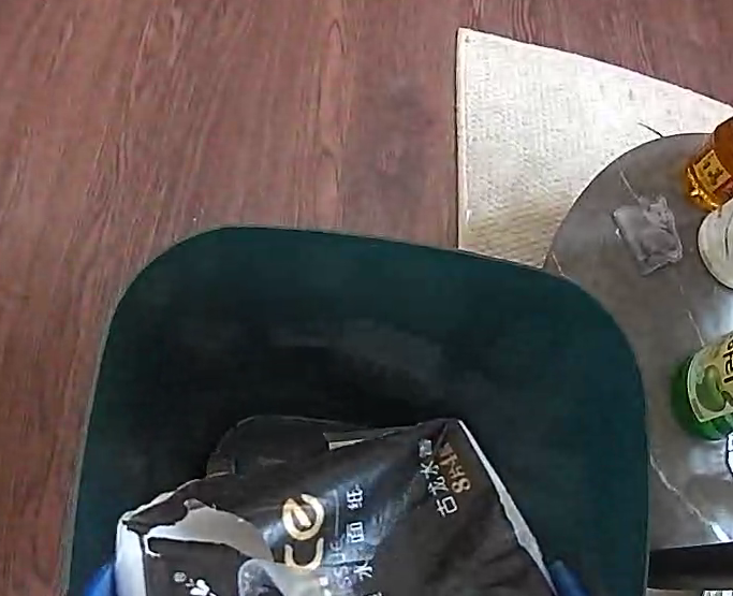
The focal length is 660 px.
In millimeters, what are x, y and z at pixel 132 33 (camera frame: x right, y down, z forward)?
(-245, -292, 641)

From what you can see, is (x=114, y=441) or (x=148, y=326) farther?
(x=148, y=326)

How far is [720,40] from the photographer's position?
780 millimetres

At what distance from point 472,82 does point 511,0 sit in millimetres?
161

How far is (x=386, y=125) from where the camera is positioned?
632mm

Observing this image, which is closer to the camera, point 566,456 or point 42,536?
point 566,456

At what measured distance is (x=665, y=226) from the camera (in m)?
0.473

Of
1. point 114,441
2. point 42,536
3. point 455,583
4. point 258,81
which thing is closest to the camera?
point 455,583

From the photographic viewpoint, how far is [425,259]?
0.893 feet

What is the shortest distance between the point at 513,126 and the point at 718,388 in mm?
371

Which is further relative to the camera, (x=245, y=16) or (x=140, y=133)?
(x=245, y=16)

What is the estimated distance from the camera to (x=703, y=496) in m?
0.403

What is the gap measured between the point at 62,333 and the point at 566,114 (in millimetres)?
543

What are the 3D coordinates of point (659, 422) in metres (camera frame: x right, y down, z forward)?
(0.203, 0.080, 0.417)

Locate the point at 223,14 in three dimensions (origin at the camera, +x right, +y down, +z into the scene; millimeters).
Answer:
(-150, -313, 663)

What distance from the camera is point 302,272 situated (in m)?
0.281

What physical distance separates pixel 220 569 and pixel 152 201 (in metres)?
0.520

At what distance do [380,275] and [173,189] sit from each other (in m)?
0.356

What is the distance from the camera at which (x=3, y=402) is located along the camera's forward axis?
488 mm

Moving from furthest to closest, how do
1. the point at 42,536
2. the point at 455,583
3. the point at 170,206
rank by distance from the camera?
1. the point at 170,206
2. the point at 42,536
3. the point at 455,583

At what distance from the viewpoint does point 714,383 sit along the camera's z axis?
0.371m

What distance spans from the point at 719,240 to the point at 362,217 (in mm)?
306

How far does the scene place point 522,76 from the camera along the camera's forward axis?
26.76 inches
